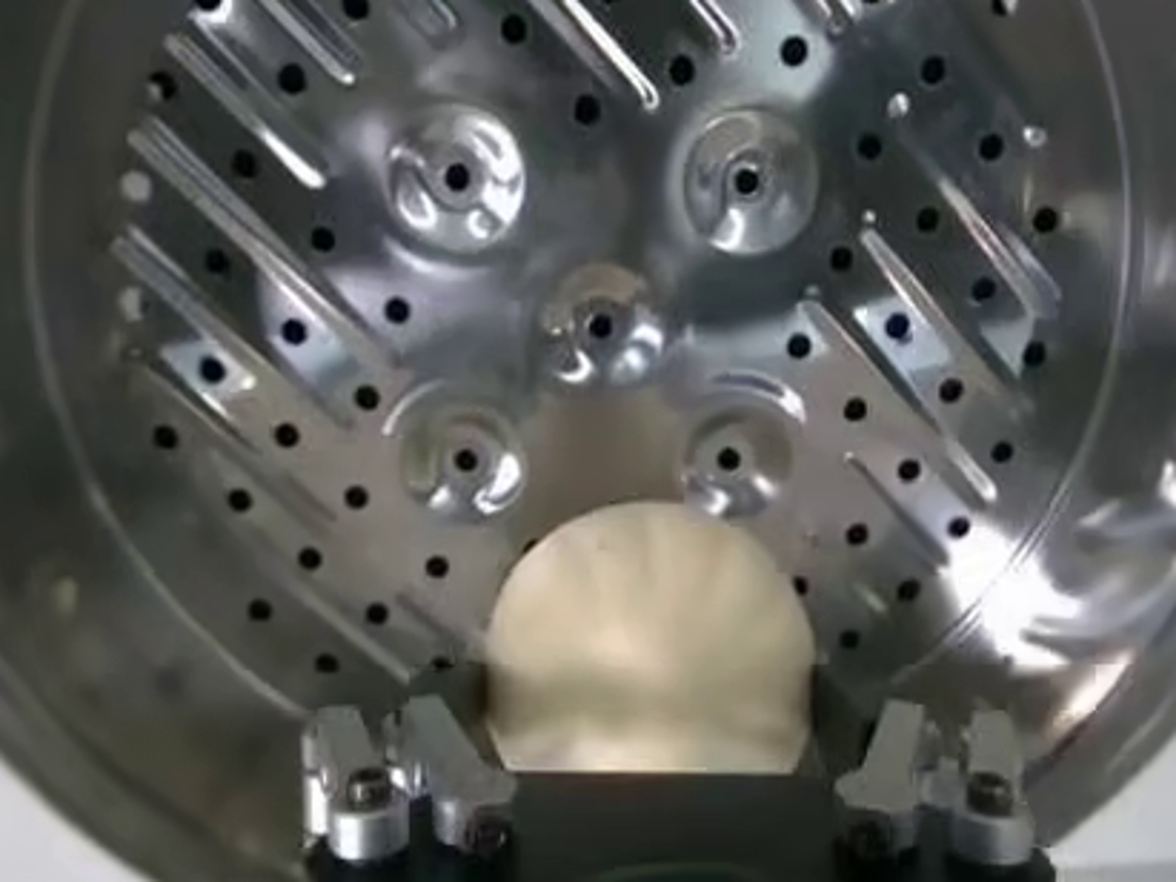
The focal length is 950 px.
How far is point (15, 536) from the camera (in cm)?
21.7
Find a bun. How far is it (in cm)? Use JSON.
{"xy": [645, 640], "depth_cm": 24.0}
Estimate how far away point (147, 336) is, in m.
0.243
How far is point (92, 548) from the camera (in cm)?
24.4
